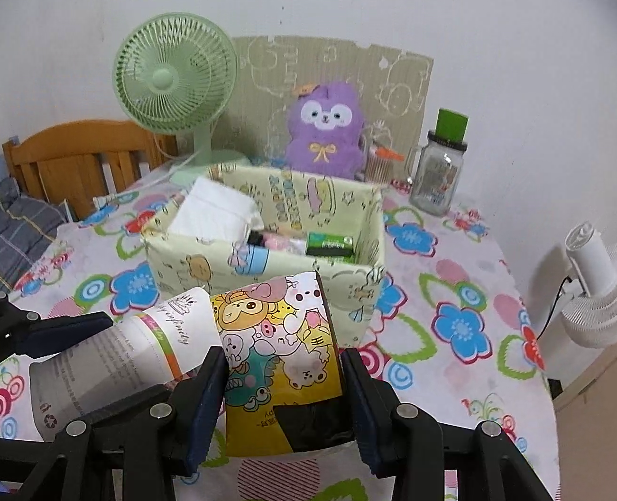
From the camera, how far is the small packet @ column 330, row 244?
32.5 cm

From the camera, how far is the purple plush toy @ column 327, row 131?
48.2 cm

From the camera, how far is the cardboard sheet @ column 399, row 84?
49.9 cm

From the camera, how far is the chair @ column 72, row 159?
68.6 cm

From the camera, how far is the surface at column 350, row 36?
46.0 cm

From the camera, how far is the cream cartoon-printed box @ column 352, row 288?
20.5 cm

